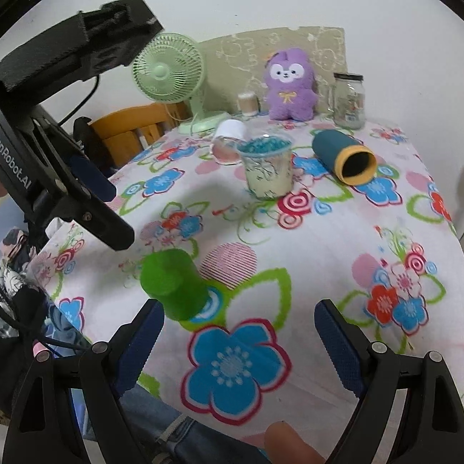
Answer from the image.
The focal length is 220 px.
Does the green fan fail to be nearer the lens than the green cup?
Yes.
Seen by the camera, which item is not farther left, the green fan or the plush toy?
The plush toy.
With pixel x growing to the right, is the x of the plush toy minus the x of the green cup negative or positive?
Positive.
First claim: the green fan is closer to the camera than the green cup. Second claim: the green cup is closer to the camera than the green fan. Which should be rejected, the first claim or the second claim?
The first claim.
